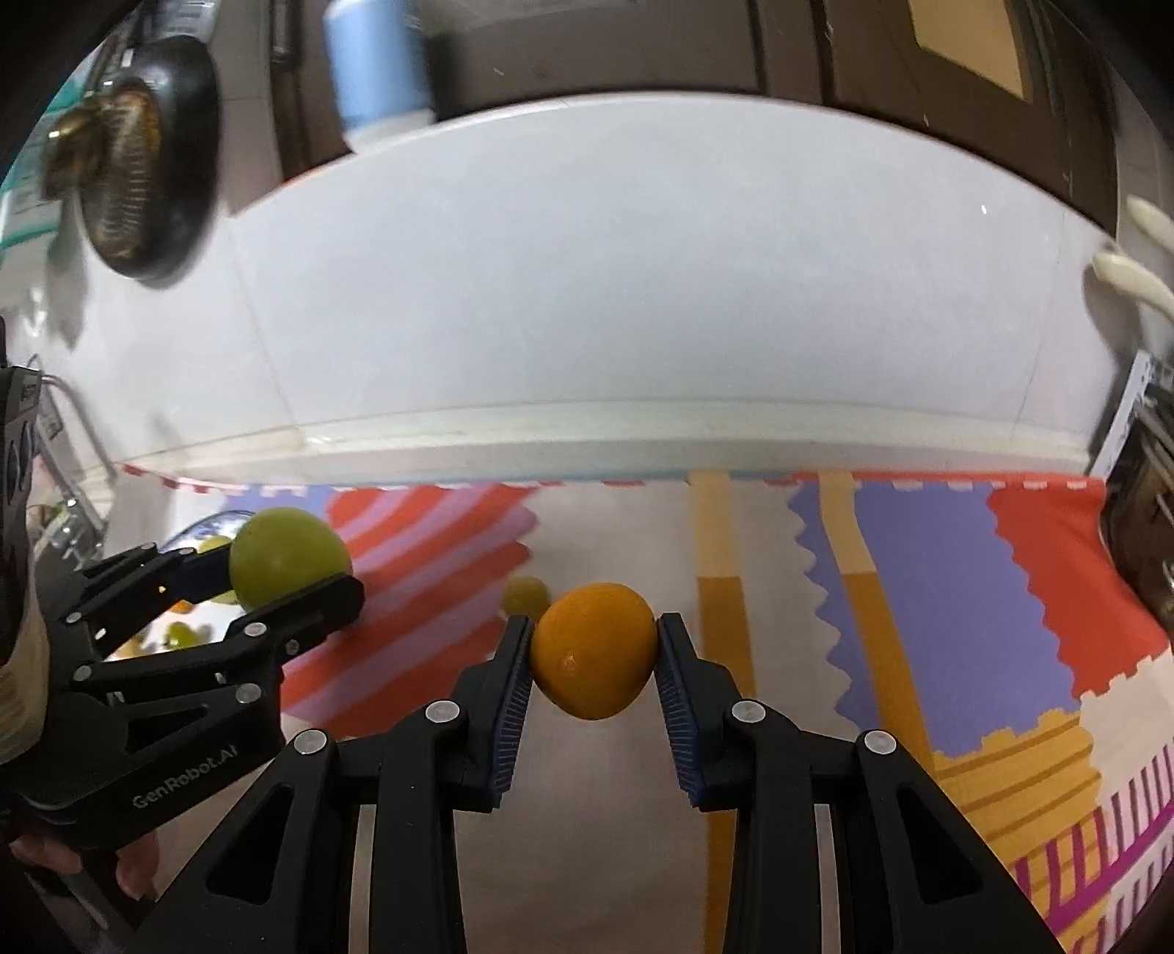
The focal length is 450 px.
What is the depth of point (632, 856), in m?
0.14
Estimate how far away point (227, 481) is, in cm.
34.3
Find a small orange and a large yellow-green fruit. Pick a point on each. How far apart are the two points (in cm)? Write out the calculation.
Small orange: pixel (593, 647), depth ≈ 10.4 cm
Large yellow-green fruit: pixel (283, 551), depth ≈ 13.2 cm
Gap across the image ≈ 11.0 cm
Depth gap = 13.2 − 10.4 = 2.8 cm
Distance = √(gap across the image² + depth gap²) = √(11.0² + 2.8²) = 11.4 cm
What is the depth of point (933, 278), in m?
0.19
